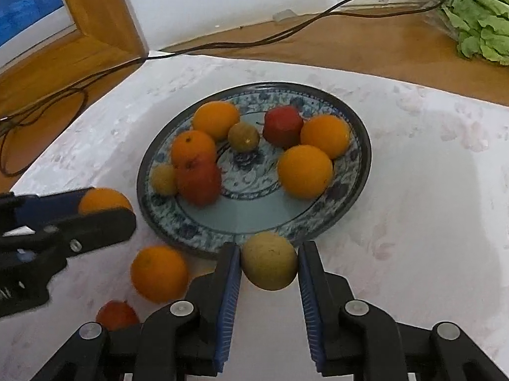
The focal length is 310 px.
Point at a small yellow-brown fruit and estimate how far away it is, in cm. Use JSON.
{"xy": [269, 261], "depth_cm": 11.3}
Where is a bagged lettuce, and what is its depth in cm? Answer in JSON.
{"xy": [507, 29], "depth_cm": 27.0}
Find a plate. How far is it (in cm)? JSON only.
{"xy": [250, 224], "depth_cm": 19.6}
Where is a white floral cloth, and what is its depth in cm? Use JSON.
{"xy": [492, 212], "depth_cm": 16.9}
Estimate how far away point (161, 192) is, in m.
0.209
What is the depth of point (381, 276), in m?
0.161
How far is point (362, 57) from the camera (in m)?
0.333
